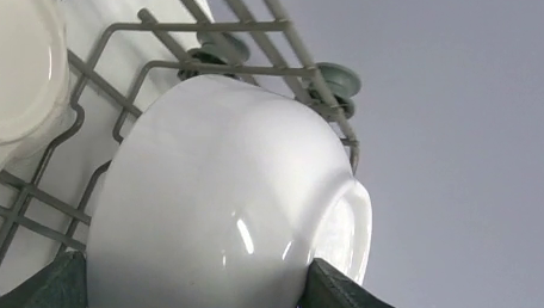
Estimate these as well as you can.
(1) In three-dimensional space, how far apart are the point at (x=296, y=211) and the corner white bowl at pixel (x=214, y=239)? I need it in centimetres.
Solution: ~2.4 cm.
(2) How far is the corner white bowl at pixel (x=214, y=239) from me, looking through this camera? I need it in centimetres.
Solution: ~12.9 cm.
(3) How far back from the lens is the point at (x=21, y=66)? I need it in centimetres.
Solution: ~14.8 cm.
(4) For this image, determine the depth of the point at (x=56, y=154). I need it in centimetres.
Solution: ~21.4 cm.
